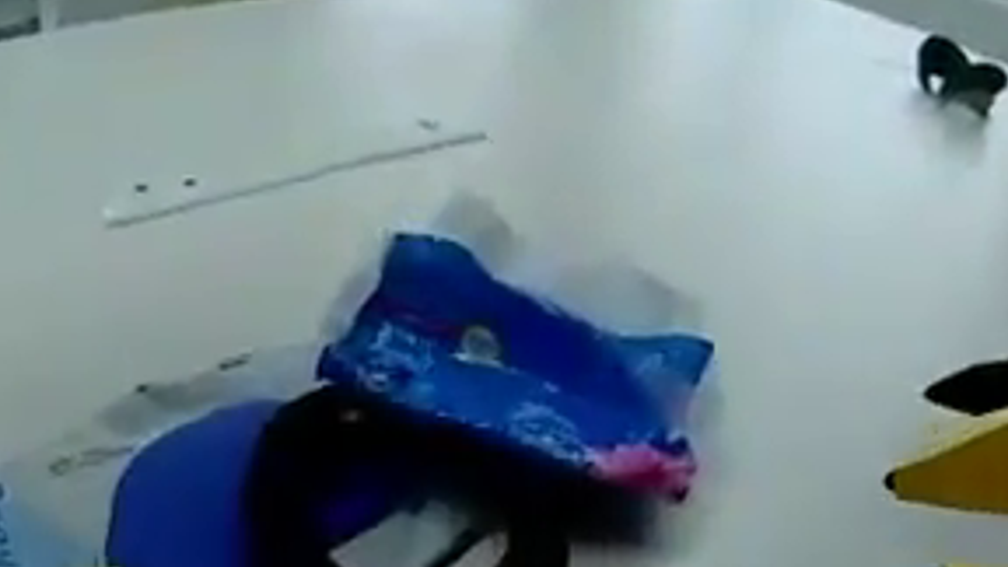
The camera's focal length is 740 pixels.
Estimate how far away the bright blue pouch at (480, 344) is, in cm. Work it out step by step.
Physical size ~ 12.5 cm
Edges: (364, 301), (685, 422)
Apparent size = sqrt((685 - 364)**2 + (422 - 301)**2) = 343 px
Distance = focal length * physical size / apparent size = 740 * 12.5 / 343 = 27.0 cm
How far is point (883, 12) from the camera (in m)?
2.16
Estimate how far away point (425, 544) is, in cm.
23.2
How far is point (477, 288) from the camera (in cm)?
27.7
